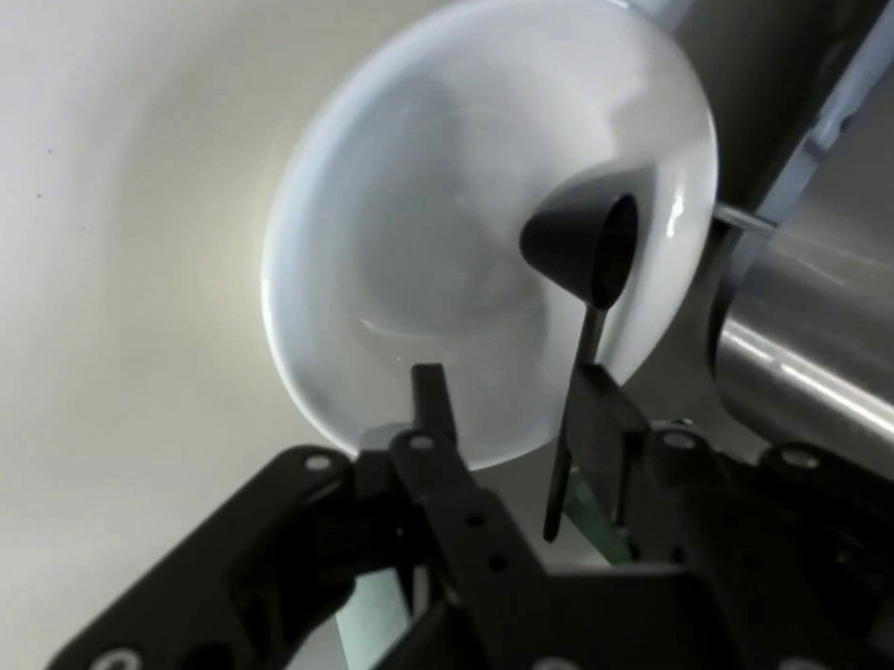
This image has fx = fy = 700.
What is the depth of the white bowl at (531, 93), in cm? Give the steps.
Physical size ≈ 13.8 cm
Edge pixels: (287, 387), (689, 65)
Size in pixels = √((689 - 287)² + (387 - 65)²) = 515 px
Depth = focal length · physical size / size in pixels = 700 · 13.8 / 515 = 18.8 cm
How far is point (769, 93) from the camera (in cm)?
24.9
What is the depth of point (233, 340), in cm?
20.6
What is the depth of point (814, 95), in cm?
22.0
